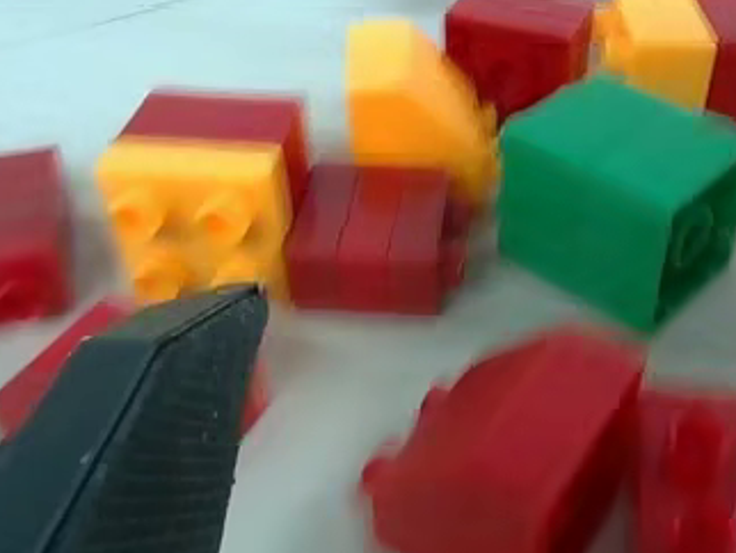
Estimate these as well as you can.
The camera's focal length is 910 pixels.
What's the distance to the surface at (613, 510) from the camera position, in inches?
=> 5.6
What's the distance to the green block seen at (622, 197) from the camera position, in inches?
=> 6.5
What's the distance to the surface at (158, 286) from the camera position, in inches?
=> 7.2
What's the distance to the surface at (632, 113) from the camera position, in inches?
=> 7.1
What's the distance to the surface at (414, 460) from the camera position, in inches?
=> 5.3
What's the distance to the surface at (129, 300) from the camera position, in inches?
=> 7.6
